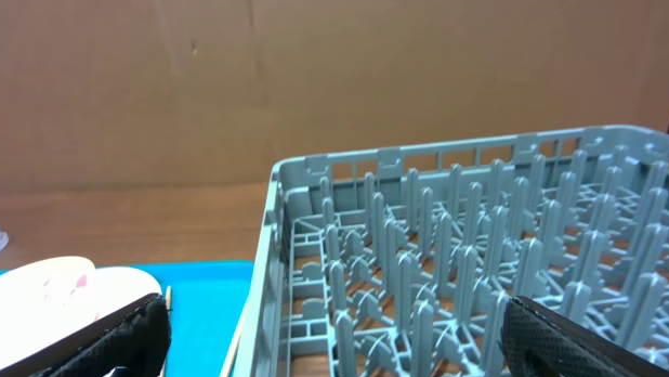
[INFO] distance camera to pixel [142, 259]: 45.9 cm
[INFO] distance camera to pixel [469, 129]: 59.9 cm
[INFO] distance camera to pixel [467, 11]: 52.2 cm
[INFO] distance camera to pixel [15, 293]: 35.6 cm
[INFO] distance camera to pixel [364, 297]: 31.6 cm
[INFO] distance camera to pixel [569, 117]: 58.4 cm
